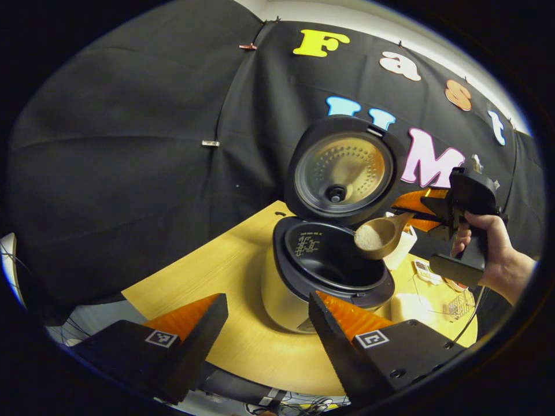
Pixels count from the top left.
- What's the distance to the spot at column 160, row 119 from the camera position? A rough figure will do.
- 52cm
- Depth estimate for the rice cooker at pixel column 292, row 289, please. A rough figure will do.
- 22cm
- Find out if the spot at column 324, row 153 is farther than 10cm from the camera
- Yes
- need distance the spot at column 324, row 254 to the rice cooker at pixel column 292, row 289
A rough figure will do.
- 23cm
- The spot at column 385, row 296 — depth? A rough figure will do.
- 23cm
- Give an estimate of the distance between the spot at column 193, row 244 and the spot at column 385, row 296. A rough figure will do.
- 103cm
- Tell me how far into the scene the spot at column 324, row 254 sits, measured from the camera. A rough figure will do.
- 43cm
